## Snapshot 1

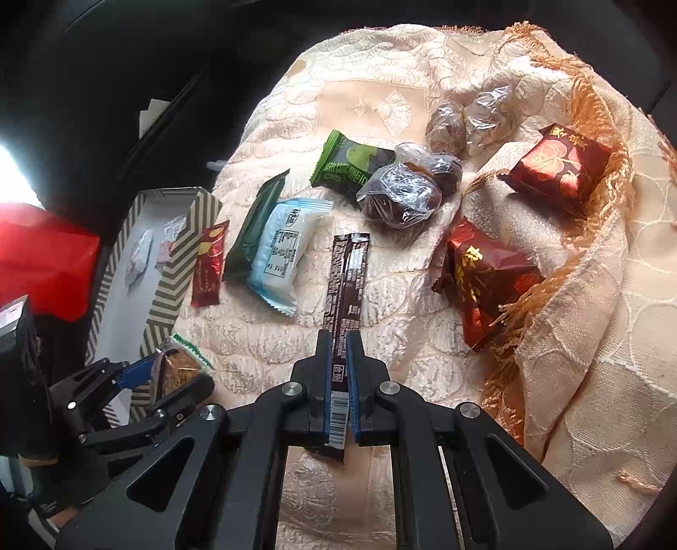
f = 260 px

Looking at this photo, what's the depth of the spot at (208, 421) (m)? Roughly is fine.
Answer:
approx. 0.06m
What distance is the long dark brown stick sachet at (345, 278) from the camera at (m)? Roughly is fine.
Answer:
approx. 0.16m
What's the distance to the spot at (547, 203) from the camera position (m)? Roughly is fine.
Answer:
approx. 0.09m
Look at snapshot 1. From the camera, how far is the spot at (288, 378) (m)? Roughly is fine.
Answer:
approx. 0.16m
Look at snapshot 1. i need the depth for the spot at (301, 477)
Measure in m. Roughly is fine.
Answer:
approx. 0.13m
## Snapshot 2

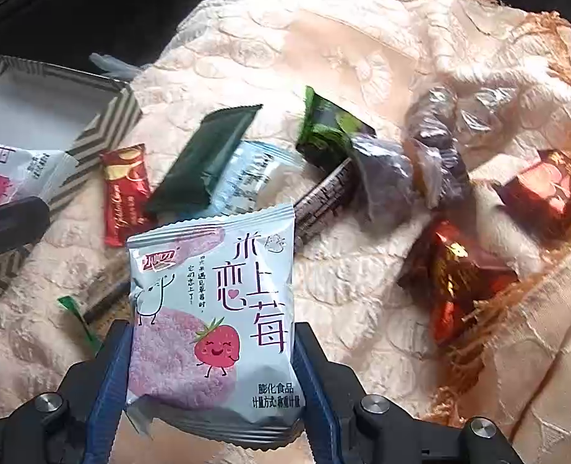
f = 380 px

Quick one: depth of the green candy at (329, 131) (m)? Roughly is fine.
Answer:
approx. 0.24m
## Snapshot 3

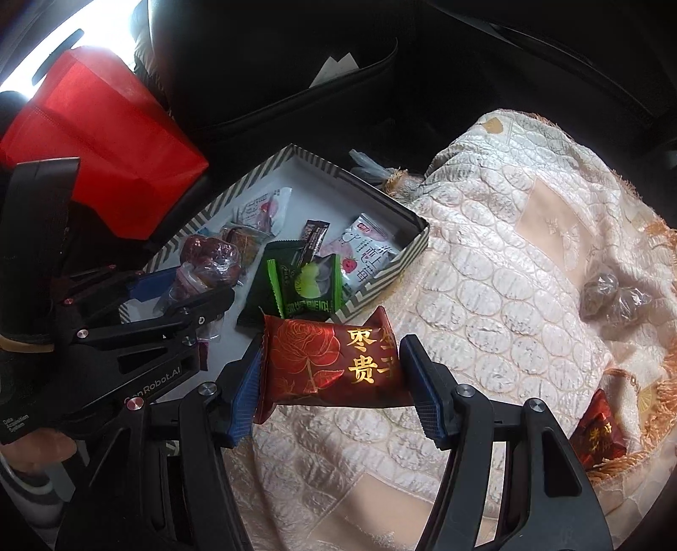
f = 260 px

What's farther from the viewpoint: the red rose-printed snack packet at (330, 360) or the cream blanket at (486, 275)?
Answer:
the cream blanket
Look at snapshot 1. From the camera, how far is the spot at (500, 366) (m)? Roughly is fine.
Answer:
approx. 0.12m
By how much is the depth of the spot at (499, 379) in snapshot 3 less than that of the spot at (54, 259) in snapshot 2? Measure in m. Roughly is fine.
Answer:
0.05m
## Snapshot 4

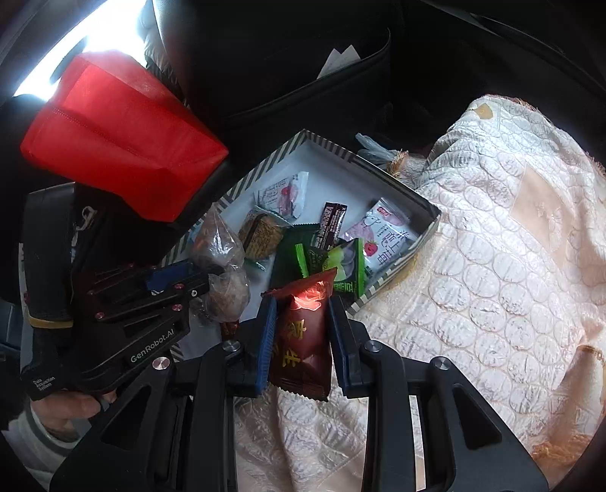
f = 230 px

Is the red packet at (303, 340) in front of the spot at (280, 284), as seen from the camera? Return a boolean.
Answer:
true
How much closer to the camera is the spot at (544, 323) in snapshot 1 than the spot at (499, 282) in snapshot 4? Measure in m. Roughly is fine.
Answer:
0.10m
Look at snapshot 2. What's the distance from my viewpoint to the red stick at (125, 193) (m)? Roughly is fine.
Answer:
approx. 0.23m
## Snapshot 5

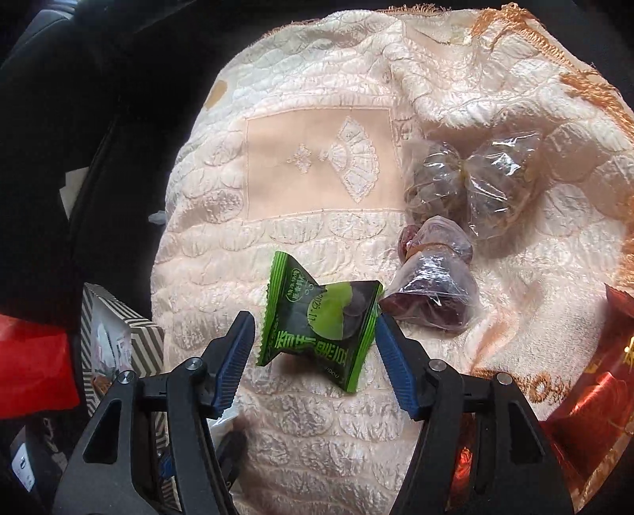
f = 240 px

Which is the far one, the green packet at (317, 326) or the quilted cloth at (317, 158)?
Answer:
the quilted cloth
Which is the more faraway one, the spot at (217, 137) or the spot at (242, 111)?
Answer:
the spot at (242, 111)
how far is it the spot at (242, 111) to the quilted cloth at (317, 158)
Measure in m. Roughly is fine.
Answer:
approx. 0.13m
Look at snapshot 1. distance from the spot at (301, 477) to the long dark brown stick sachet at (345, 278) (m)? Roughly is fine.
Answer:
approx. 0.13m
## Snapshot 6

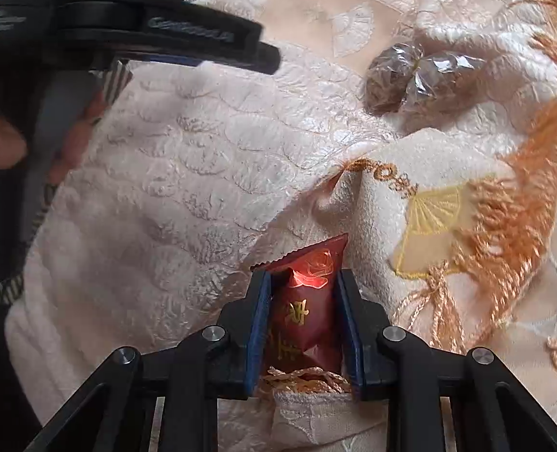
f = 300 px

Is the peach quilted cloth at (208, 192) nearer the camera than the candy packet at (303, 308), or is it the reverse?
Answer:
the candy packet
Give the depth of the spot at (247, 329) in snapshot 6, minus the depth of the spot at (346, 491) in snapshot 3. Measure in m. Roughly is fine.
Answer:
-0.06m
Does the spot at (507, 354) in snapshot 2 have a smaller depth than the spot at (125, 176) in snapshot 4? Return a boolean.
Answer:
true
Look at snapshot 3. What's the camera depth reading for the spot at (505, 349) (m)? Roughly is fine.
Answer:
approx. 0.18m
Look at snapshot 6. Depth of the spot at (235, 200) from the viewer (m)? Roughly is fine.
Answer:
approx. 0.19m
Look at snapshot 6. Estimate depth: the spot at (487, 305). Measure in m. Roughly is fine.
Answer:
approx. 0.09m
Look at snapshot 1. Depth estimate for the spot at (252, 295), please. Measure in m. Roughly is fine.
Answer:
approx. 0.19m
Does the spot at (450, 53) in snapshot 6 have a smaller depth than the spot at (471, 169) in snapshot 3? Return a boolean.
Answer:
true
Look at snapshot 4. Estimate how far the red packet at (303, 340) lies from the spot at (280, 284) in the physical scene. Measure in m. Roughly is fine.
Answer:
approx. 0.15m
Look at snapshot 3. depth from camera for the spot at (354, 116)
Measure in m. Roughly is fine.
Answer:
approx. 0.41m
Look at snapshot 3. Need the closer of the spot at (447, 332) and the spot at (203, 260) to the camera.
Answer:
the spot at (203, 260)
